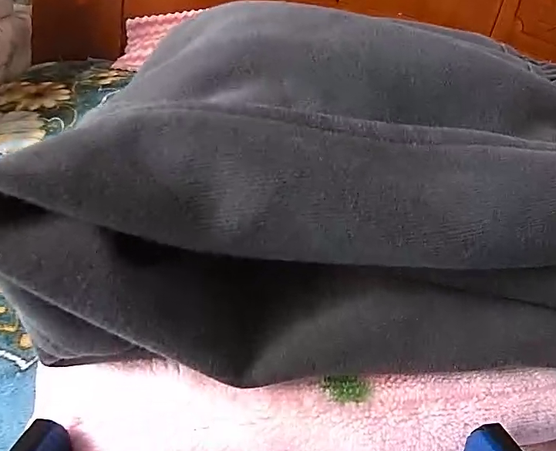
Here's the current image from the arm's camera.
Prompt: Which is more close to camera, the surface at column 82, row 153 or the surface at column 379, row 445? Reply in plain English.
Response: Between the surface at column 82, row 153 and the surface at column 379, row 445, the one more in the foreground is the surface at column 82, row 153.

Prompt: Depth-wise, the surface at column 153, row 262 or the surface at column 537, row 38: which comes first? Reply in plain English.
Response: Measured from the camera, the closer of the surface at column 153, row 262 and the surface at column 537, row 38 is the surface at column 153, row 262.

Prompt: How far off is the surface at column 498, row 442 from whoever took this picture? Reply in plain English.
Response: In camera coordinates, the surface at column 498, row 442 has a depth of 92 mm.

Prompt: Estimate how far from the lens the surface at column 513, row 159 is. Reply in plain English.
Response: The surface at column 513, row 159 sits 113 mm from the camera.

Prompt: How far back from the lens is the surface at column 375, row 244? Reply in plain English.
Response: Along the camera's viewing axis, the surface at column 375, row 244 is 100 mm out.

